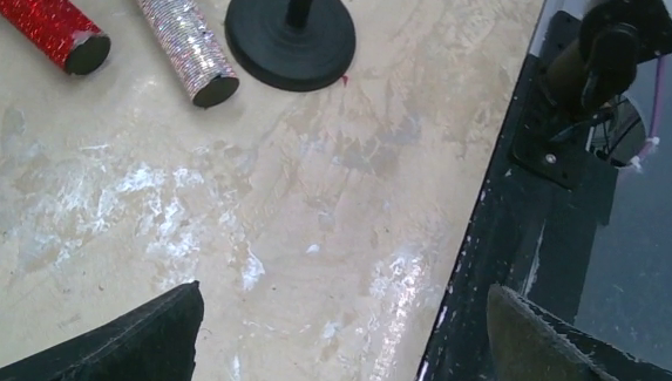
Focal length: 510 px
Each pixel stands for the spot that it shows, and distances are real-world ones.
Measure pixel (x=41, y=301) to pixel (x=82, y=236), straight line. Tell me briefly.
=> distance from pixel (x=41, y=301) to pixel (x=82, y=236) is roughly 4.7 centimetres
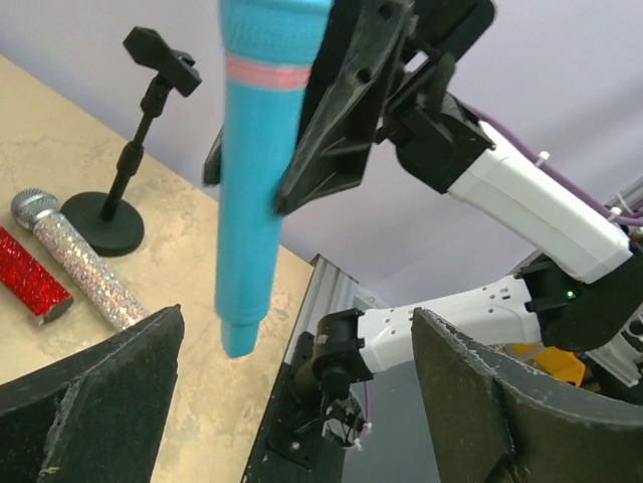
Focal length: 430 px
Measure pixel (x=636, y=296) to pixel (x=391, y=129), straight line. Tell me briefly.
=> distance from pixel (x=636, y=296) to pixel (x=391, y=129) is roughly 29.3 centimetres
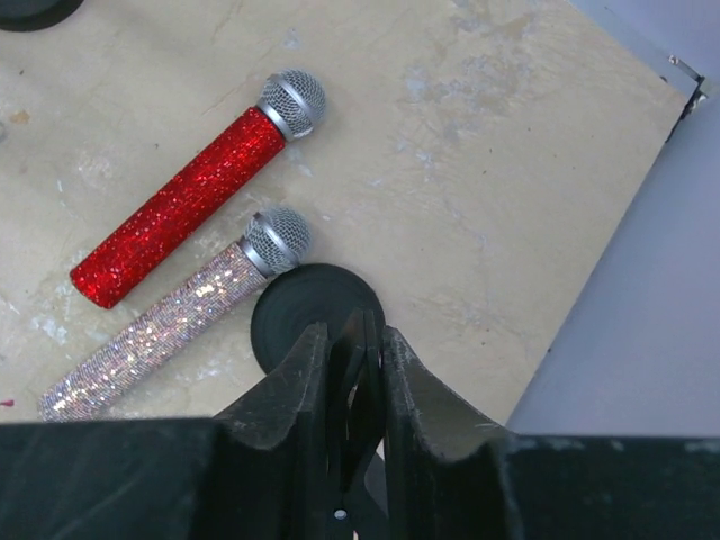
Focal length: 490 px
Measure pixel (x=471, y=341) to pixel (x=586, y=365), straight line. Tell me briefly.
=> distance from pixel (x=471, y=341) to pixel (x=586, y=365) is roughly 10.2 centimetres
